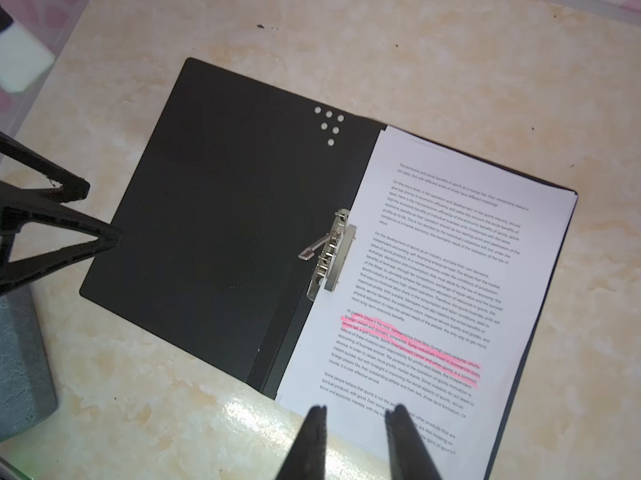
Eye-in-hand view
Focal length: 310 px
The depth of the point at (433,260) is 12 inches.
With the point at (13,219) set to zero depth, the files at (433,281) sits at 5 inches.
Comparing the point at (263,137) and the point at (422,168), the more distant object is the point at (263,137).
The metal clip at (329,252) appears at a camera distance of 13 inches.
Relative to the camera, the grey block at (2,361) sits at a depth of 15 inches.
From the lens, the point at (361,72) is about 15 inches away.
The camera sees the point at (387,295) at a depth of 13 inches.
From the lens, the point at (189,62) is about 17 inches away.
